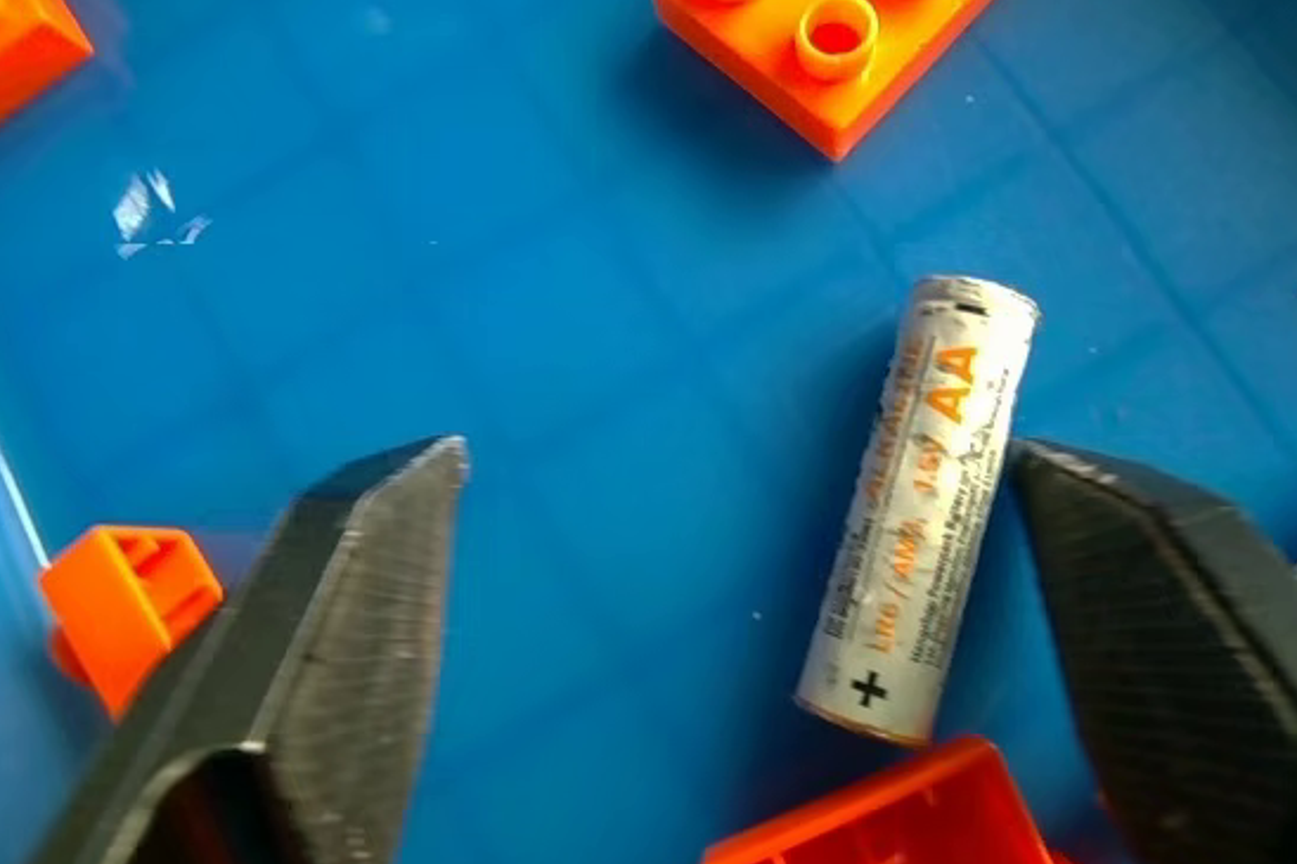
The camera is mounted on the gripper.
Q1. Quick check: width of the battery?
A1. About 0.5 inches.

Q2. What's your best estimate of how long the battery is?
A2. Roughly 1.9 inches at its longest.

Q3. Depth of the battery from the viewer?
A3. I'd estimate 3.7 inches.

